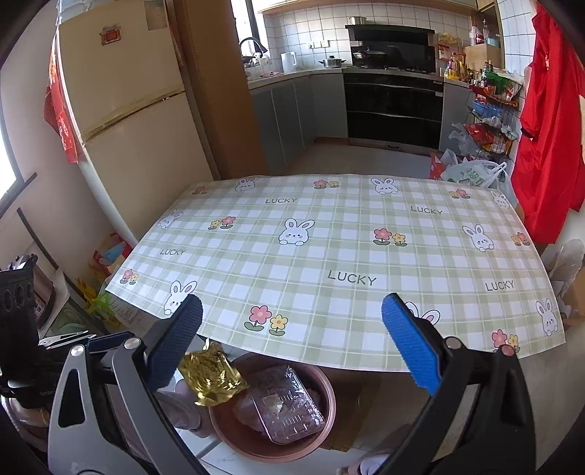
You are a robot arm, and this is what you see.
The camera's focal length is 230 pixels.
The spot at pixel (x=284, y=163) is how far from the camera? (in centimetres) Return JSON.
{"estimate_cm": 170.9}

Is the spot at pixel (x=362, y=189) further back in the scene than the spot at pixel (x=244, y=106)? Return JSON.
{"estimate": false}

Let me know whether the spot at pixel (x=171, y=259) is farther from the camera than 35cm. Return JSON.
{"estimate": true}

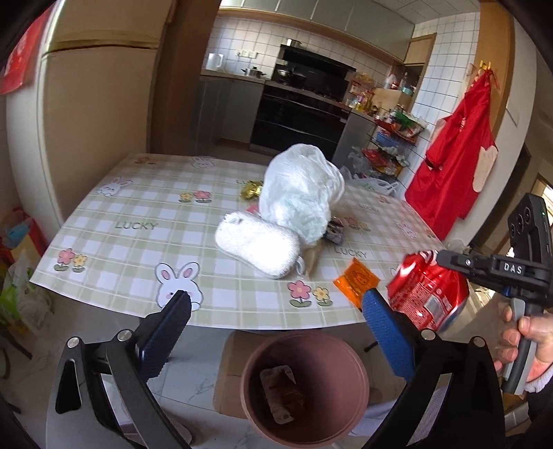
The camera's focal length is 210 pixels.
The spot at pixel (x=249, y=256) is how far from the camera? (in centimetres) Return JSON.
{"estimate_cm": 35.9}

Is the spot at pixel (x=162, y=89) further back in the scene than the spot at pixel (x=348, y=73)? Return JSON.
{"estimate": false}

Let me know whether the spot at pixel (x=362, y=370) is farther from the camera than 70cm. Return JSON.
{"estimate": false}

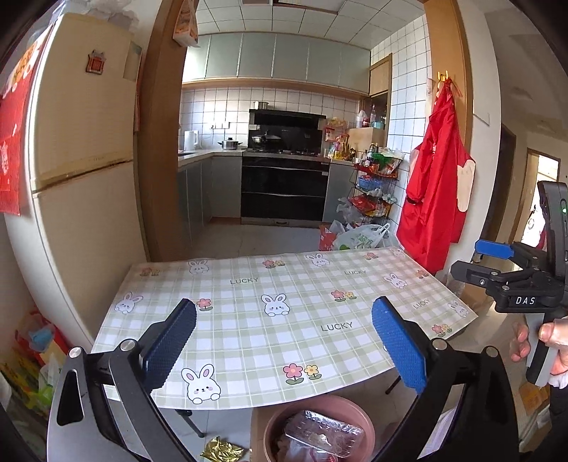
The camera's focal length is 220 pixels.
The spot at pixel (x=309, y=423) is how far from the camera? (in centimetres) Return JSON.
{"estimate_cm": 42.0}

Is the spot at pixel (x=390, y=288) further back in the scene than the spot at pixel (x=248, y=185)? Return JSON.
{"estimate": false}

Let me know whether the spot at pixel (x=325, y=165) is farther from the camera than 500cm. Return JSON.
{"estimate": false}

